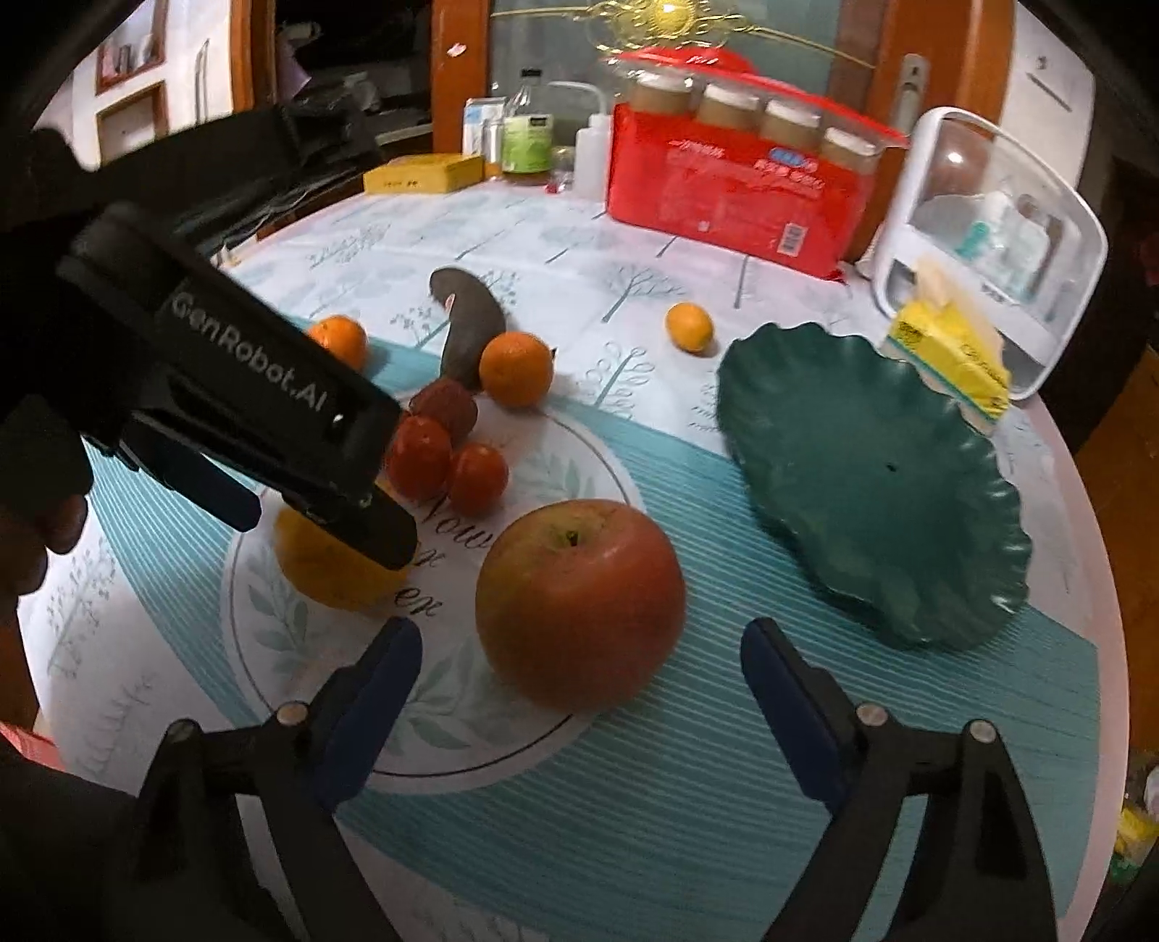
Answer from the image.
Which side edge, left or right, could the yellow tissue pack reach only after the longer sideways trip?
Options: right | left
left
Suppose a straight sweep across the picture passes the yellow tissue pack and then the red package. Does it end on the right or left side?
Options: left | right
left
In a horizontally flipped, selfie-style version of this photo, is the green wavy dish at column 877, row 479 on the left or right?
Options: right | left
left
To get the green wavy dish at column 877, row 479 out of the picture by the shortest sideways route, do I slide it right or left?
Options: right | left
right
